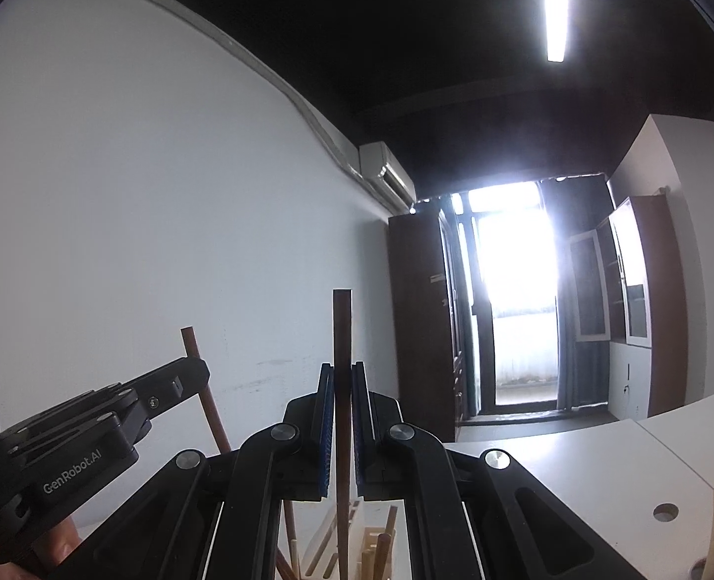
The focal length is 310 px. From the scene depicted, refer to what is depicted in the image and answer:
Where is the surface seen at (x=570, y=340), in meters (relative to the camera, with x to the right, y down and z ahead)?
(1.919, 0.428, 2.212)

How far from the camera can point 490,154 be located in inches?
92.91

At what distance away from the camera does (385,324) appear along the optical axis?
6.664 feet

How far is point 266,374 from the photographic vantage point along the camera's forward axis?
3.202ft

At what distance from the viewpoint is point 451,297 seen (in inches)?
84.44

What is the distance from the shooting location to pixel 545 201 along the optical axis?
7.904 feet

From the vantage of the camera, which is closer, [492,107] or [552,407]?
[492,107]

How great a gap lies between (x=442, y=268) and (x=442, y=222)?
15.26 inches

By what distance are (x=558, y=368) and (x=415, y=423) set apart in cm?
146.4

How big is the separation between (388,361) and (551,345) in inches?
68.31

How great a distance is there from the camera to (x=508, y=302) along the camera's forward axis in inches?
107.04

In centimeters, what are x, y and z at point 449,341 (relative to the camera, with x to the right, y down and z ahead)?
(63.3, 35.0, 200.0)

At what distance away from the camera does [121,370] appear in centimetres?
52.0

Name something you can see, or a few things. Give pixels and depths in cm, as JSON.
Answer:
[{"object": "bench", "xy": [571, 458], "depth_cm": 48.2}]

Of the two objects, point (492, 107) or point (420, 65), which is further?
point (492, 107)

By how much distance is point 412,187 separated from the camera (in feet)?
8.243

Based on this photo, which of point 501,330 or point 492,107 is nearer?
point 492,107

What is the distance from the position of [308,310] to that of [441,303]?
1112 millimetres
